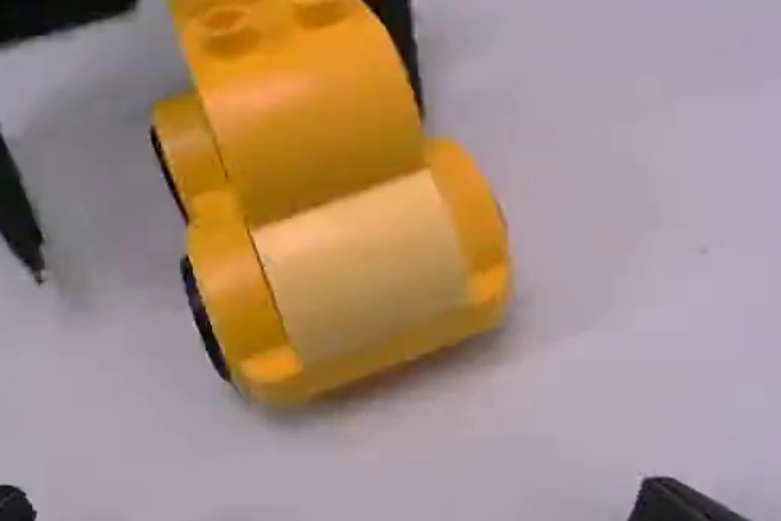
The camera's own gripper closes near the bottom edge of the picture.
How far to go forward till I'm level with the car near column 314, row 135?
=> 0.033 m or so.
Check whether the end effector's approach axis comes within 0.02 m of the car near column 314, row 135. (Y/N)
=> N
